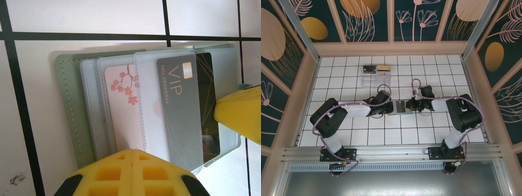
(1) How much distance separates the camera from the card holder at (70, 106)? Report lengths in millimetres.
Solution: 89
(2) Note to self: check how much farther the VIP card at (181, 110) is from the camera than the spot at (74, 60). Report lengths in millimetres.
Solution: 21
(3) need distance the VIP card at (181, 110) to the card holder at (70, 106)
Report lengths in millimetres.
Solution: 72
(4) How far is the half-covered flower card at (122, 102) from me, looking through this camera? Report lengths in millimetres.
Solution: 91
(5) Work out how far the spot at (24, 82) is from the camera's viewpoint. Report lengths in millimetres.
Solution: 79
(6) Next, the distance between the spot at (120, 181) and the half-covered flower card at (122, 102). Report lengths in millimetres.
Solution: 42
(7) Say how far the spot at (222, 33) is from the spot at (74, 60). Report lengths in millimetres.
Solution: 141
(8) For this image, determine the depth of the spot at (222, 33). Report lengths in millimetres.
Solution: 153
